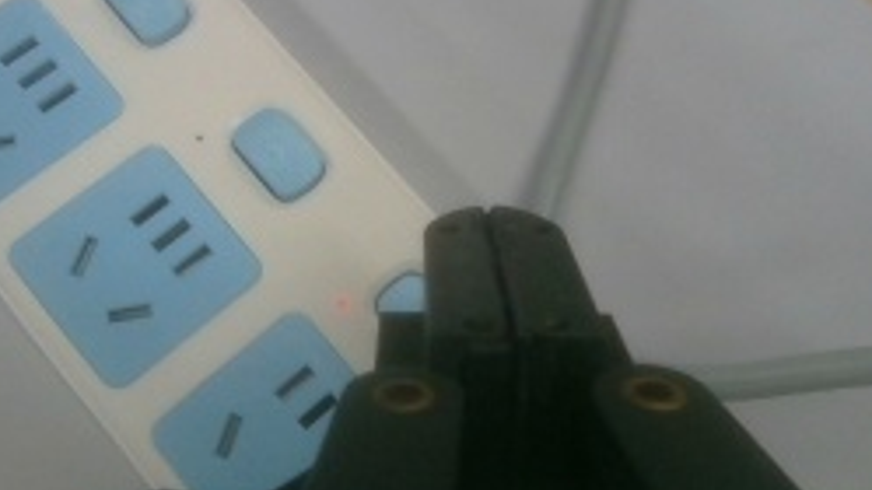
### How long would the small blue button at (278, 155) be if I held it up to a ruler? Give it in mm.
19 mm.

### Estimate depth: the strip at (71, 176).
1: 143 mm
2: 279 mm
1

### What is the depth value of the small blue button at (278, 155)?
1: 148 mm
2: 73 mm
3: 36 mm
1

### will need to grip the small blue button at (278, 155), how wide is it
1: 42 mm
2: 81 mm
3: 12 mm
4: 22 mm
3

